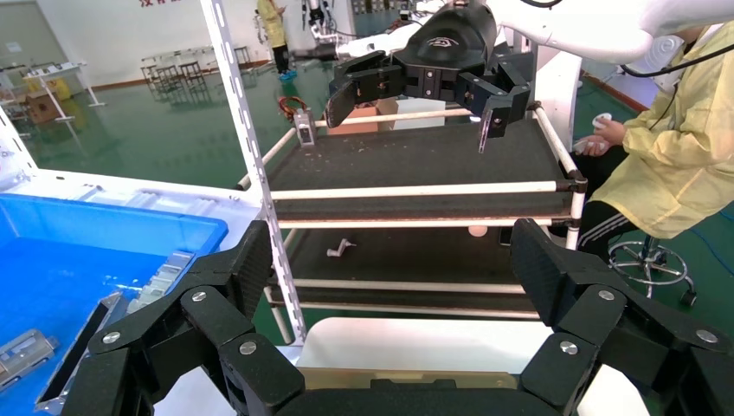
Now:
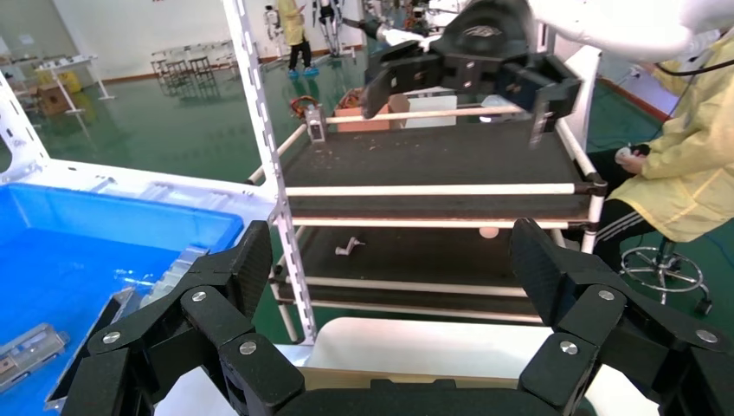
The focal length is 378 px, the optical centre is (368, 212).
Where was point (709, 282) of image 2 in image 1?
[693, 275]
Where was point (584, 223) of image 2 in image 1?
[567, 219]
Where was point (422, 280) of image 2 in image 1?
[413, 279]
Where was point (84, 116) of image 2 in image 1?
[74, 123]
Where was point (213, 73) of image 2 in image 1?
[204, 77]
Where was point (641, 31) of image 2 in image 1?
[605, 36]
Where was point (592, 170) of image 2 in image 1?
[573, 167]
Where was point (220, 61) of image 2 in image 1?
[210, 65]
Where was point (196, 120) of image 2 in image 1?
[187, 126]
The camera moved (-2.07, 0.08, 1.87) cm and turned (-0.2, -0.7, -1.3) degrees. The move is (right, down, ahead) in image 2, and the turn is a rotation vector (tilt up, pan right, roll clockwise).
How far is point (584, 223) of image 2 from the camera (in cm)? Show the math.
In image 1: (567, 219)
Lens distortion: small
Without the rotation = (567, 219) rotated by (0.2, 0.7, 1.3) degrees = (573, 222)
Shift in x = 573 - 584 = -11 px
Pixels from centre = 573 - 368 = 205 px
Depth = (focal length × move right - pixels from centre × move ahead) / shift = (378 × (-2.07) - 205 × 1.87) / (-11) = (-782.46 - 383.35) / (-11) = -1165.81 / (-11) = 106.0 cm
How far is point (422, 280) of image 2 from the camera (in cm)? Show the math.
In image 1: (413, 279)
Lens distortion: small
Without the rotation = (413, 279) rotated by (0.2, 0.7, 1.3) degrees = (416, 279)
Shift in x = 416 - 422 = -6 px, too small to triangulate
Depth ≈ 143.3 cm
